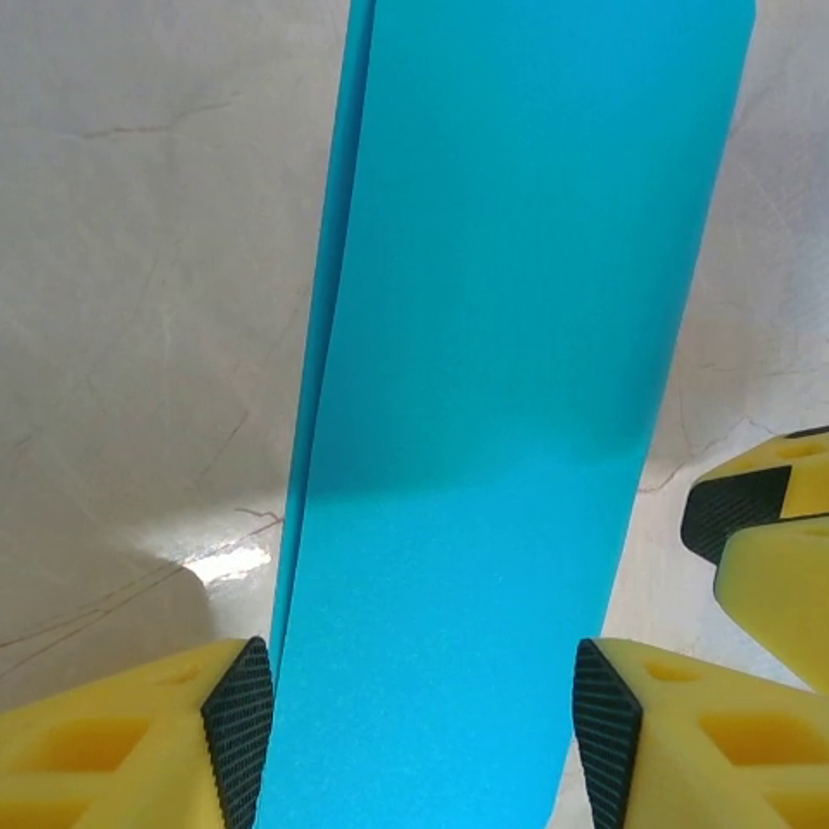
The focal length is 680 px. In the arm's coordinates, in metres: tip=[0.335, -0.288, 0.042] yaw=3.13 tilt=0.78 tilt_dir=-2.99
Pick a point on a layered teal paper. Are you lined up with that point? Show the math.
Layered teal paper: pixel (522, 171)
Where the gripper would land, going straight down: (322, 605)
Error right in the image ≈ 0.042 m
Error up in the image ≈ 0.064 m
Image right, in the arm's axes = (cos(yaw), sin(yaw)) = (cos(3.13), sin(3.13)) = (-1.000, 0.012)
Image up, in the arm's axes = (-sin(yaw), cos(yaw)) = (-0.012, -1.000)
Move = error right · image right + error up · image up = 0.042 · (-1.000, 0.012) + 0.064 · (-0.012, -1.000) = (-0.043, -0.063) m
Target = tip + move = (0.335, -0.288) + (-0.043, -0.063) = (0.292, -0.351) m
Distance to move = √((-0.043)² + (-0.063)²) = 0.076 m
Lined up (within 0.02 m)? 0.076 ≥ 0.02, so no
